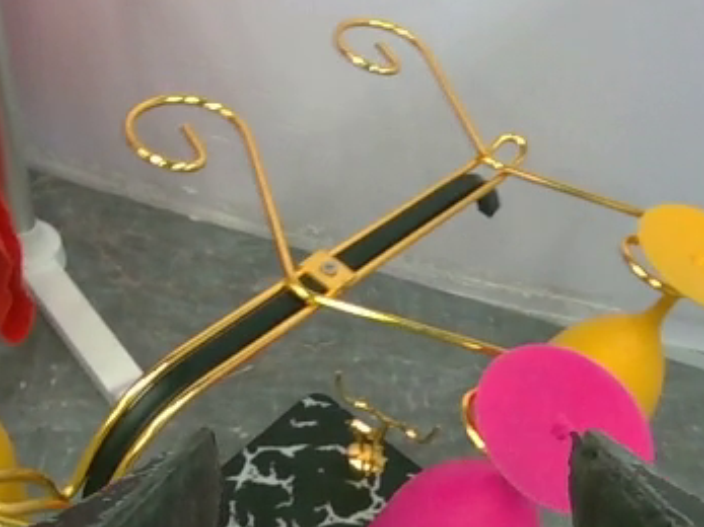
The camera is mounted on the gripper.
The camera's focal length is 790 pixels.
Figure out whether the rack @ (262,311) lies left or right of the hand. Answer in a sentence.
Aligning the TCP with the rack @ (262,311) requires a shift to the left.
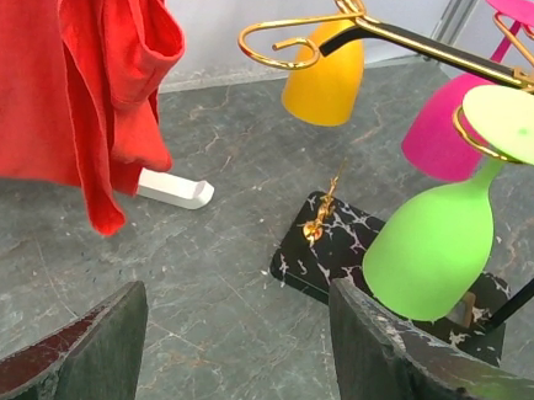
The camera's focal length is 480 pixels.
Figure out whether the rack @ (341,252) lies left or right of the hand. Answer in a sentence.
Aligning the TCP with the rack @ (341,252) requires a shift to the right.
